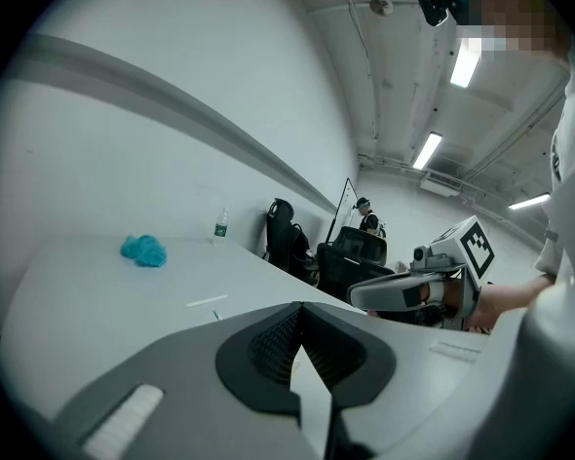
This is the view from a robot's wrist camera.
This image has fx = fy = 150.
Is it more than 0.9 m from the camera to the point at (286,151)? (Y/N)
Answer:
Y
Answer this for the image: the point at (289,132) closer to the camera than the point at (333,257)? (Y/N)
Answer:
N
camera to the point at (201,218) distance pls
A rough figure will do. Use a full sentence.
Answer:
From where the picture was taken, the point at (201,218) is about 1.0 m away.
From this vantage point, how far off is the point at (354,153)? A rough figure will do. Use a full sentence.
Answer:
The distance from the camera to the point at (354,153) is 3.2 m.
